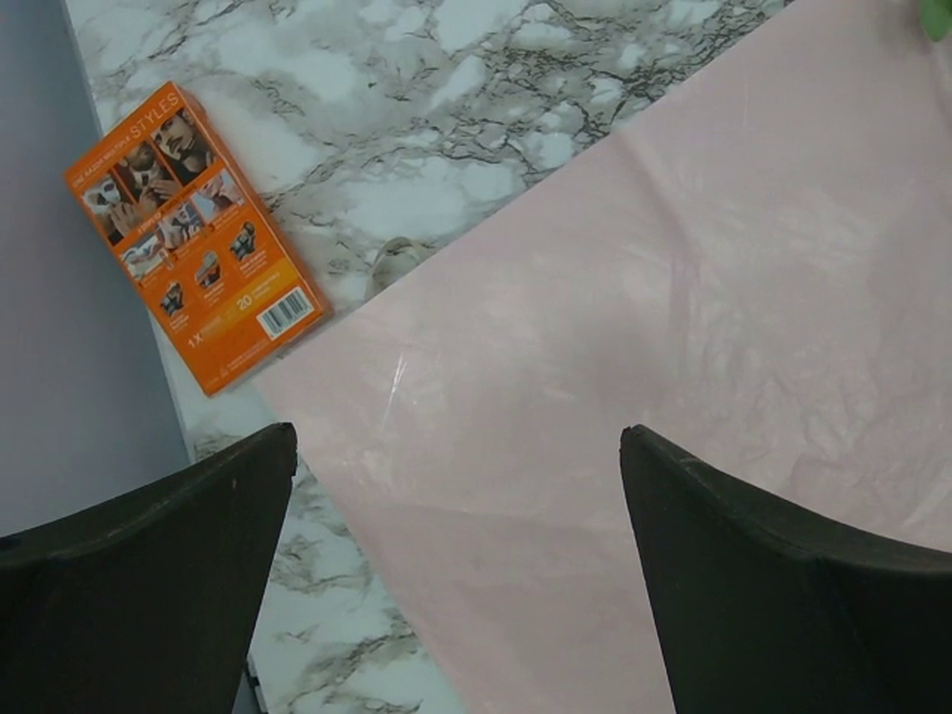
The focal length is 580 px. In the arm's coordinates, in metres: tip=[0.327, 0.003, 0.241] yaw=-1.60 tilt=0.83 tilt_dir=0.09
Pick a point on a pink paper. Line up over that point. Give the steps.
Pink paper: at (729, 281)
Spot straight below the gripper: (515, 374)
Gap right in the image ≈ 0.128 m
Gap up in the image ≈ 0.057 m
Image right, in the arm's axes = (cos(yaw), sin(yaw)) = (cos(-1.60), sin(-1.60)) = (-0.029, -1.000)
Image up, in the arm's axes = (-sin(yaw), cos(yaw)) = (1.000, -0.029)
Move = gap right * image right + gap up * image up = 0.128 * (-0.029, -1.000) + 0.057 * (1.000, -0.029) = (0.053, -0.130) m
Goal = tip + move = (0.327, 0.003) + (0.053, -0.130) = (0.380, -0.127) m
Length of the move = sqrt(0.053^2 + (-0.130)^2) = 0.140 m
Lined up already (within 0.02 m)? 0.140 >= 0.02, so no
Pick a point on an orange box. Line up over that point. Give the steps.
Orange box: at (189, 231)
Spot straight below the gripper: (515, 374)
Gap right in the image ≈ -0.204 m
Gap up in the image ≈ 0.091 m
Image right, in the arm's axes = (cos(yaw), sin(yaw)) = (cos(-1.60), sin(-1.60)) = (-0.029, -1.000)
Image up, in the arm's axes = (-sin(yaw), cos(yaw)) = (1.000, -0.029)
Move = gap right * image right + gap up * image up = -0.204 * (-0.029, -1.000) + 0.091 * (1.000, -0.029) = (0.097, 0.201) m
Goal = tip + move = (0.327, 0.003) + (0.097, 0.201) = (0.424, 0.204) m
Length of the move = sqrt(0.097^2 + 0.201^2) = 0.223 m
Lined up already (within 0.02 m)? 0.223 >= 0.02, so no
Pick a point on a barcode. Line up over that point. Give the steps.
Barcode: at (292, 308)
Spot straight below the gripper: (515, 374)
Gap right in the image ≈ -0.137 m
Gap up in the image ≈ 0.042 m
Image right, in the arm's axes = (cos(yaw), sin(yaw)) = (cos(-1.60), sin(-1.60)) = (-0.029, -1.000)
Image up, in the arm's axes = (-sin(yaw), cos(yaw)) = (1.000, -0.029)
Move = gap right * image right + gap up * image up = -0.137 * (-0.029, -1.000) + 0.042 * (1.000, -0.029) = (0.046, 0.136) m
Goal = tip + move = (0.327, 0.003) + (0.046, 0.136) = (0.373, 0.139) m
Length of the move = sqrt(0.046^2 + 0.136^2) = 0.144 m
Lined up already (within 0.02 m)? 0.144 >= 0.02, so no
